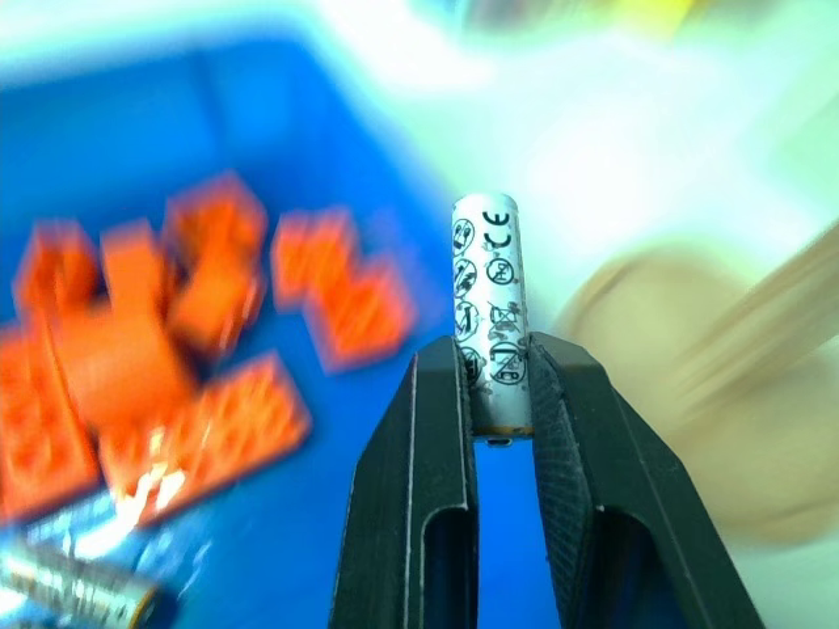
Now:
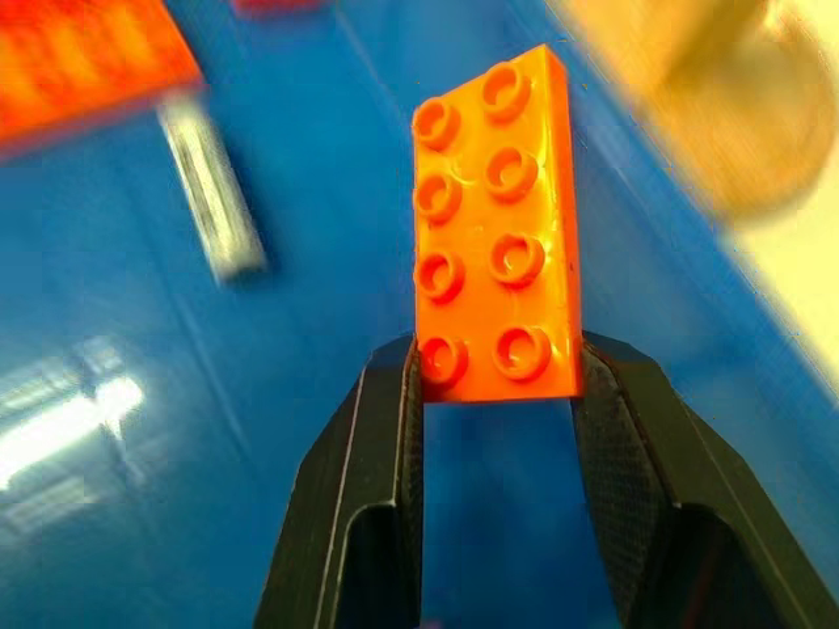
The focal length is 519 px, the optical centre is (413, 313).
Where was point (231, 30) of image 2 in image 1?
[337, 389]
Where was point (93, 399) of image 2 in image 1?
out of view
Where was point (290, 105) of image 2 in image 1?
hidden
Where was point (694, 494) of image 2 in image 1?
on the gripper
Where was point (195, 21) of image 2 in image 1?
[309, 383]
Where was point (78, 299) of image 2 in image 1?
out of view
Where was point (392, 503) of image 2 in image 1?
on the gripper
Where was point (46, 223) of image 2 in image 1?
[193, 599]
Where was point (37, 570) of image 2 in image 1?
out of view
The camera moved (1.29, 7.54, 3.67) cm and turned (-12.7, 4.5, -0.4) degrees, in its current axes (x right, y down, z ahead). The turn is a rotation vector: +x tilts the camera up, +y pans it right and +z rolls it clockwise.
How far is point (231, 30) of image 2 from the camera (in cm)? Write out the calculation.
In image 1: (337, 389)
Lens distortion: small
Corrected for the turn = (337, 389) rotated by (12.7, -4.5, 0.4) degrees = (295, 273)
Parallax in y = 273 − 30 = 243 px
Pixels from centre = 273 − 313 = -40 px
Depth = (focal length × move down − pixels from centre × move ahead) ÷ parallax = (519 × 7.54 − (-40) × 3.67) ÷ 243 = (3913.26 − (-146.8)) ÷ 243 = 4060.06 ÷ 243 = 16.7 cm
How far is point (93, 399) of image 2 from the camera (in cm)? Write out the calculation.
In image 1: out of view, so can't triangulate
Estimated depth ≈ 12.0 cm
